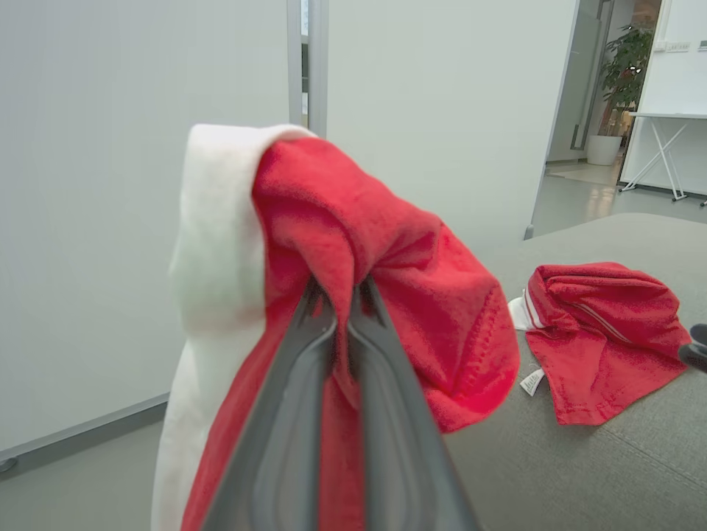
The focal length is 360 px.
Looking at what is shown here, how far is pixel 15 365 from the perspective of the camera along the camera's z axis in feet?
1.737

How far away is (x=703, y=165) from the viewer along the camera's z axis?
3.067 m

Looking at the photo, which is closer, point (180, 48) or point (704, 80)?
point (180, 48)

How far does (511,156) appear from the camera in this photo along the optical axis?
1.170 metres

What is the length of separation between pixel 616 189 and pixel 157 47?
4218mm

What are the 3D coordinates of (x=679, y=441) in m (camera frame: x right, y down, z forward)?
(0.305, 0.165, 0.345)

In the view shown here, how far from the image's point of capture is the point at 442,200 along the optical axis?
1.039 meters

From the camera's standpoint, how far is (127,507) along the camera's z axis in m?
0.568

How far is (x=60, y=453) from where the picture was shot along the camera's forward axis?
0.640 meters

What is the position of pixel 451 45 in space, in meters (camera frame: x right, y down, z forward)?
(0.240, -0.536, 0.868)

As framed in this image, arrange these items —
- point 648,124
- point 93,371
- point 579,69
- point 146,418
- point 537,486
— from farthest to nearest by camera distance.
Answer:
1. point 579,69
2. point 648,124
3. point 146,418
4. point 93,371
5. point 537,486

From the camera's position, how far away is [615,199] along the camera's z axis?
3.262 m

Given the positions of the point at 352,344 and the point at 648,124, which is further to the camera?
the point at 648,124

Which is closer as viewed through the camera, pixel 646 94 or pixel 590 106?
pixel 646 94

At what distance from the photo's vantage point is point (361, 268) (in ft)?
0.286

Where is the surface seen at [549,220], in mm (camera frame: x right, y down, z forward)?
(1400, -327, 2647)

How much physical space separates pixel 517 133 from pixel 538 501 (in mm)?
1055

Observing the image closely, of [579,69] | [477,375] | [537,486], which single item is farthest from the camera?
[579,69]

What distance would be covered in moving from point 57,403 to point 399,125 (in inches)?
35.06

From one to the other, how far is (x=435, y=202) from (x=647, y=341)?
0.671 metres

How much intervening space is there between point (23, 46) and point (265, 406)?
62.9 cm

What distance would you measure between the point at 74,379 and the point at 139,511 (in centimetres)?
24.8

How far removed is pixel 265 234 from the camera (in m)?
0.090
